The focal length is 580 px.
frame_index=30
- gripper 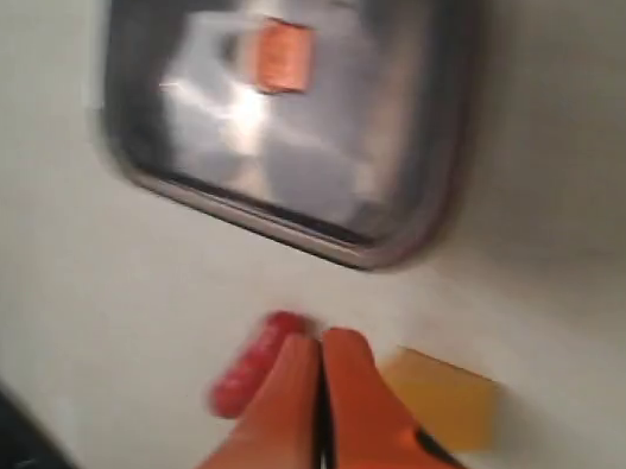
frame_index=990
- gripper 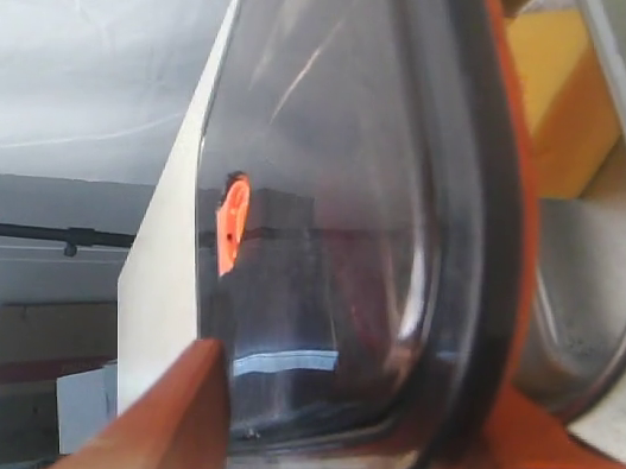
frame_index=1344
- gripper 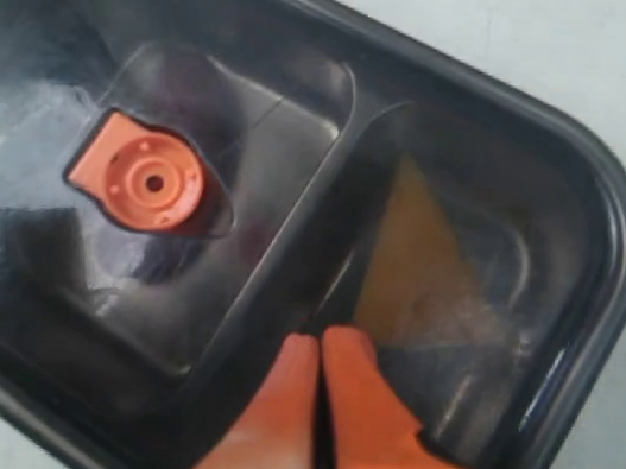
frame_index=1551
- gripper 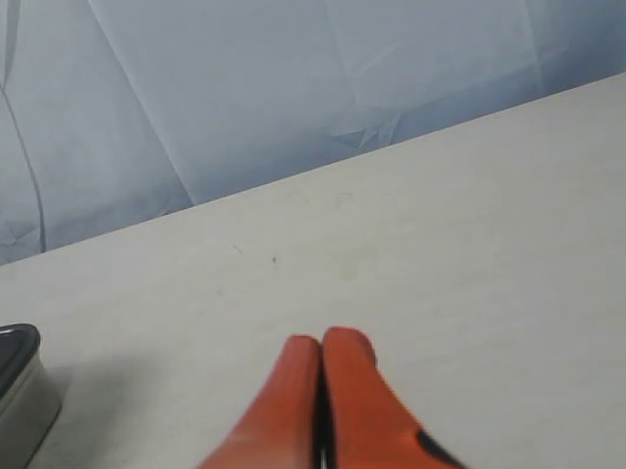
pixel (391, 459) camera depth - 7.4 centimeters
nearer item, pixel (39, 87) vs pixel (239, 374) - pixel (239, 374)
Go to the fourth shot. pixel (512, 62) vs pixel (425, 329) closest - pixel (425, 329)
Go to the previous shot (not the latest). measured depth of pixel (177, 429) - 18.4 centimeters
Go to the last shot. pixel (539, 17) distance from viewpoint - 65.8 centimeters
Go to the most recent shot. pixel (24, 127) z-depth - 70.8 centimeters
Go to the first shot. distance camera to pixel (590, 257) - 25.1 centimeters
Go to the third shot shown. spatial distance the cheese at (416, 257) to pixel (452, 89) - 5.5 centimeters
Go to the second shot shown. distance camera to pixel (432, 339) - 7.5 centimeters
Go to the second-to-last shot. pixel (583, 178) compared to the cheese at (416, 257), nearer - pixel (583, 178)
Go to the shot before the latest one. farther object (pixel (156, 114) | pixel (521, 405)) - pixel (156, 114)
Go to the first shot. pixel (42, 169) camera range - 55.9 centimeters
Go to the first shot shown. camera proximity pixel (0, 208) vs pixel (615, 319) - pixel (615, 319)
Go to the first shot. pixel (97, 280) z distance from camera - 50.5 centimeters
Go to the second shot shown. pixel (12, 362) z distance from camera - 173.5 centimeters
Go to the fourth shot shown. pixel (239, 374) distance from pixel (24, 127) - 46.6 centimeters
